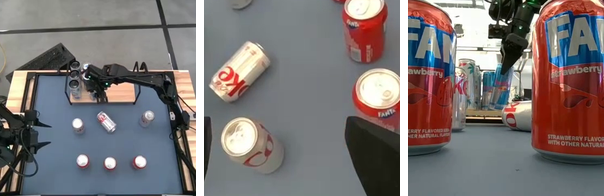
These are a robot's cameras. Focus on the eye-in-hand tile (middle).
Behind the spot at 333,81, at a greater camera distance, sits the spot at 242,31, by 9.4 cm.
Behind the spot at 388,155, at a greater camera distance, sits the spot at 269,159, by 30.6 cm.
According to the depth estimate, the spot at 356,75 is 48.1 cm from the camera.
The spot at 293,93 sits 49.0 cm from the camera.
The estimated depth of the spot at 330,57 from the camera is 50.5 cm.
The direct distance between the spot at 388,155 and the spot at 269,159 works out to 32.4 cm.
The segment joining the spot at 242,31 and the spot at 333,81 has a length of 24.4 cm.
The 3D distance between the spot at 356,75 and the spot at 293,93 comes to 11.5 cm.
